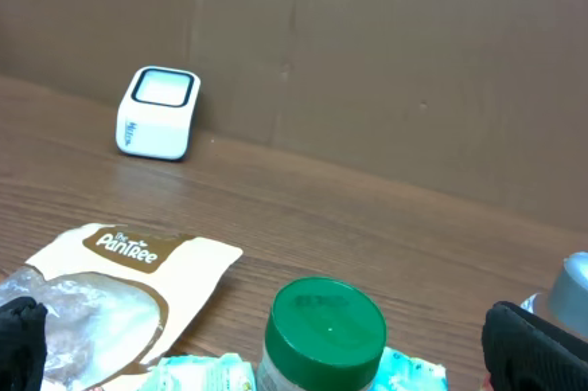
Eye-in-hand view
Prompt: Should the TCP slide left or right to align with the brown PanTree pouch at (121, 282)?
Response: left

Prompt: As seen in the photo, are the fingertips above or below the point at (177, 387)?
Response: above

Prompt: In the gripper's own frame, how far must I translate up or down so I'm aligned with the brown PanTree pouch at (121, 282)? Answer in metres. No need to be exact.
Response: down 0.13 m

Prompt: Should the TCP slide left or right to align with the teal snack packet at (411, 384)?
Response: right

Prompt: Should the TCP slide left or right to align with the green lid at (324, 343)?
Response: right

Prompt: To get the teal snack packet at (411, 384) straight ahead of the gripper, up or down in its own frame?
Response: down

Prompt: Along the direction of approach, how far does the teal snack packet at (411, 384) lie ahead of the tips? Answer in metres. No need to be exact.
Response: 0.12 m

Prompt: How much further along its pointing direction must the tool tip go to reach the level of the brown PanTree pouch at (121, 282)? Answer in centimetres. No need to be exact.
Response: 17 cm

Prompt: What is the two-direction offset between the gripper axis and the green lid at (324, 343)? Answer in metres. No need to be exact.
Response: right 0.03 m; down 0.11 m

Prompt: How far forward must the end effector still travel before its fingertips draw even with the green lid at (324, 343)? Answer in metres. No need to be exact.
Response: 0.09 m

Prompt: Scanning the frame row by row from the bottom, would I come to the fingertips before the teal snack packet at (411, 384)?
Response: no

